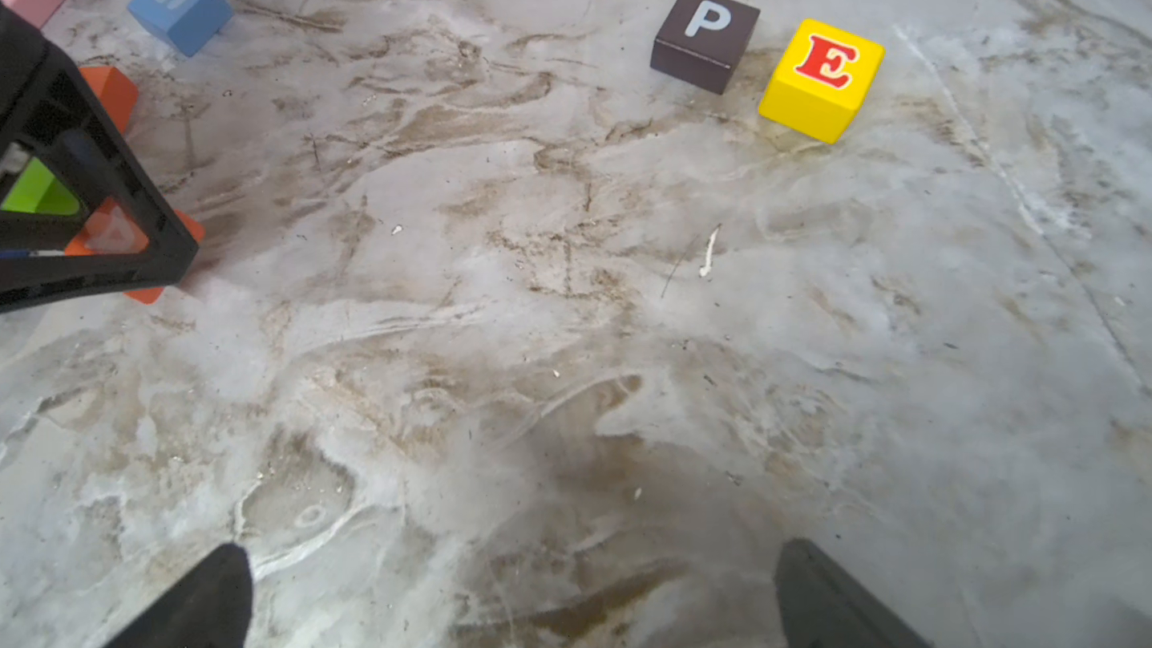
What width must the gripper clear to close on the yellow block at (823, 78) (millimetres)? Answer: 29 millimetres.
